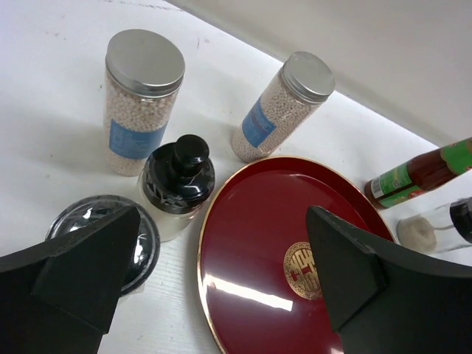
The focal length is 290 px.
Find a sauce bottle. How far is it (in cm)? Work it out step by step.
Location: (430, 169)
Edge pixels: (414, 157), (428, 190)
Size in the image = √((428 − 414)² + (190 − 157)²) = 36 px
Physical size ≈ 5.0 cm
Distance from the camera = focal length × physical size / size in the image = 290 × 5.0 / 36 = 40.3 cm
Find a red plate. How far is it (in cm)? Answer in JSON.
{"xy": [262, 302], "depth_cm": 32.0}
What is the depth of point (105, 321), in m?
0.113
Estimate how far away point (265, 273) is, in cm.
33.6
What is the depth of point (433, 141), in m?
0.662
